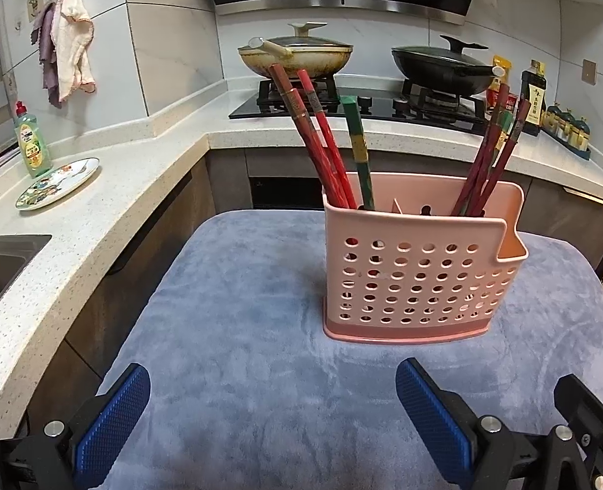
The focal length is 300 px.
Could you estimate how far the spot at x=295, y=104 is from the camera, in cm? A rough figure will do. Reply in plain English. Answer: The distance from the camera to the spot at x=295, y=104 is 18 cm.
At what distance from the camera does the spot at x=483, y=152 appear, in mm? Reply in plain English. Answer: Relative to the camera, the spot at x=483, y=152 sits at a depth of 209 mm.
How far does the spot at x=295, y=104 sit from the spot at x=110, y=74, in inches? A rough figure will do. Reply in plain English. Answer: The actual distance between the spot at x=110, y=74 and the spot at x=295, y=104 is close to 25 in.
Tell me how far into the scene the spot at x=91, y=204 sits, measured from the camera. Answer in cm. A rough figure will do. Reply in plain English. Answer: The spot at x=91, y=204 lies at roughly 39 cm from the camera.
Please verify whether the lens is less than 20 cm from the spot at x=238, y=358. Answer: Nope.
